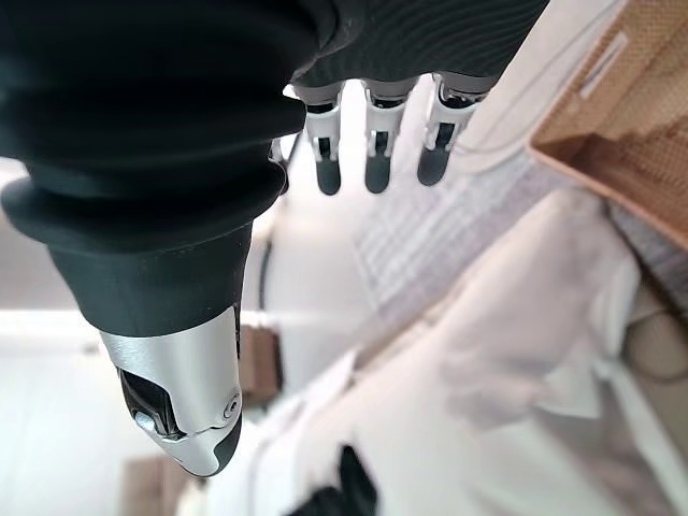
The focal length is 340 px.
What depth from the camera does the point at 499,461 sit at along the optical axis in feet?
1.171

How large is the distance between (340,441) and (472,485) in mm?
261

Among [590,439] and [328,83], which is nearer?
[328,83]

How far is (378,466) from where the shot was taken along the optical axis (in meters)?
0.476

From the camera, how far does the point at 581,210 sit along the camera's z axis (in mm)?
459

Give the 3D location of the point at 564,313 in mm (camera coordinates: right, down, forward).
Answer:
(278, 47, 400)

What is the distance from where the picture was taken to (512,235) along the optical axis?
51.1 cm

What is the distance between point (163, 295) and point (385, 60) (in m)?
0.089

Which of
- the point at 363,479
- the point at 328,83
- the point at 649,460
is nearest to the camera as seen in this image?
the point at 328,83

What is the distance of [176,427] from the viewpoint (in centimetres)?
7.5

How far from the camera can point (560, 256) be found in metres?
0.436

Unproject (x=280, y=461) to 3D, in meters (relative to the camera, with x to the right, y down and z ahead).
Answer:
(-0.122, 0.466, 0.835)

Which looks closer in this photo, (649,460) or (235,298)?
(235,298)

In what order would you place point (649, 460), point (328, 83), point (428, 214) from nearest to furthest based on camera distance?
point (328, 83) < point (649, 460) < point (428, 214)

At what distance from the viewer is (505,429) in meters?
0.362

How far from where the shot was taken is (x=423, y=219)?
1048 millimetres

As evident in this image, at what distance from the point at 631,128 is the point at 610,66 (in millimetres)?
94

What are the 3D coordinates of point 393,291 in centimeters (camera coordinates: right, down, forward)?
(22.2, 6.3, 115.5)

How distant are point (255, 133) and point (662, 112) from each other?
2.105 ft

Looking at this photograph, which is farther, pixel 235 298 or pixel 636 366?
pixel 636 366

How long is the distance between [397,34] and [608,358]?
1.480 feet

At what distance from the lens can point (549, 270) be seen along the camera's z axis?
1.419 feet

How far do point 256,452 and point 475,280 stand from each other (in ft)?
2.836
